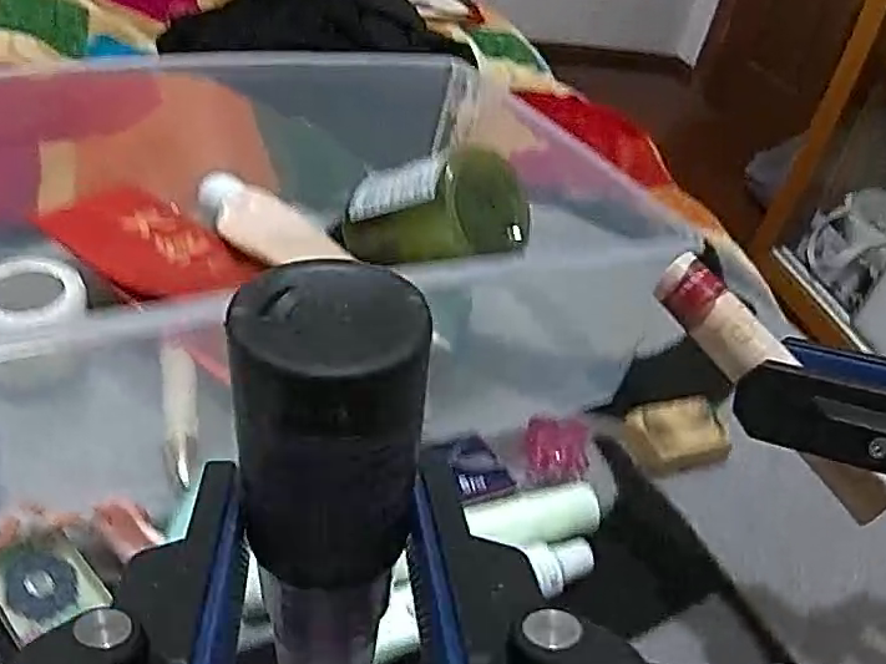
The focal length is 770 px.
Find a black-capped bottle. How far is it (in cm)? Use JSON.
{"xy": [332, 435], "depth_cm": 8.9}
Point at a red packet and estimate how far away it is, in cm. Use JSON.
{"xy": [151, 248], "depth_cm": 27.0}
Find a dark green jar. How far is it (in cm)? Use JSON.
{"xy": [456, 211], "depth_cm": 23.1}
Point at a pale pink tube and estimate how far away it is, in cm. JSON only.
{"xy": [269, 229], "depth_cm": 28.5}
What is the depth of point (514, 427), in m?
0.250
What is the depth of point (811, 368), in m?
0.161
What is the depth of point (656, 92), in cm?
226.3
